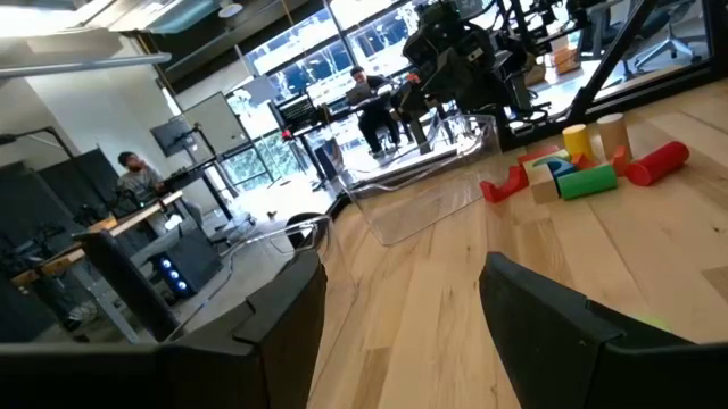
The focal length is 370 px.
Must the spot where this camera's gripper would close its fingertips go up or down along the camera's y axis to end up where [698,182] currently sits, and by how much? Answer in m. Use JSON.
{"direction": "up", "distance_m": 0.044}

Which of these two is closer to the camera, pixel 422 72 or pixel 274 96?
pixel 422 72

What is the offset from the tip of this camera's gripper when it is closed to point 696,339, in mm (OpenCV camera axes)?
(203, 66, 126)

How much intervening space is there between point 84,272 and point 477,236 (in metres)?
2.794

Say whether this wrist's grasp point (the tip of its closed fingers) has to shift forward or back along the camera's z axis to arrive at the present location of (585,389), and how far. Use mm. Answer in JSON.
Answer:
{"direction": "back", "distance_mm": 47}

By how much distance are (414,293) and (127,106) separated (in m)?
4.120

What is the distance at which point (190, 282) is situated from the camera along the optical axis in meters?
3.108

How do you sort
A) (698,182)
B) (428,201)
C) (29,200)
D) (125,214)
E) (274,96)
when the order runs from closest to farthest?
1. (698,182)
2. (428,201)
3. (29,200)
4. (125,214)
5. (274,96)

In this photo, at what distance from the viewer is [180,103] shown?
4.229 m

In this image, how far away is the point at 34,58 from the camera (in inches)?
119.97

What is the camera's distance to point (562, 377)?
0.068m

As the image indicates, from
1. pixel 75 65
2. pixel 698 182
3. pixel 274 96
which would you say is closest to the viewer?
pixel 698 182

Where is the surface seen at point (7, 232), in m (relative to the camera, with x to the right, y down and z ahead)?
(-2.342, 0.158, 2.373)

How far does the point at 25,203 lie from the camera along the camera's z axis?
252.5cm

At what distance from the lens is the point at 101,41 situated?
363.3 centimetres

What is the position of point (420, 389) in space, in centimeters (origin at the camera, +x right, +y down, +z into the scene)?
(4.4, 15.1, 30.5)

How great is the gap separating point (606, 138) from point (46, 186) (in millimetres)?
3463

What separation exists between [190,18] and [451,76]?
4435 millimetres

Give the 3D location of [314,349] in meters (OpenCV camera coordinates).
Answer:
(-0.013, 0.035, 0.091)

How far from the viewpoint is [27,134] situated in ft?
9.046

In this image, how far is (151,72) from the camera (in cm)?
400.6

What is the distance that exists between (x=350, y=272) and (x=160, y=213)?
10.619 feet

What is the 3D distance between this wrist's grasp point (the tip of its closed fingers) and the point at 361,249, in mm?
488

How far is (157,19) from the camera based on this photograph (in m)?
3.883

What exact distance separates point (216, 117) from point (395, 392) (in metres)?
3.956

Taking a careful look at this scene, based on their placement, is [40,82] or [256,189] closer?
[40,82]
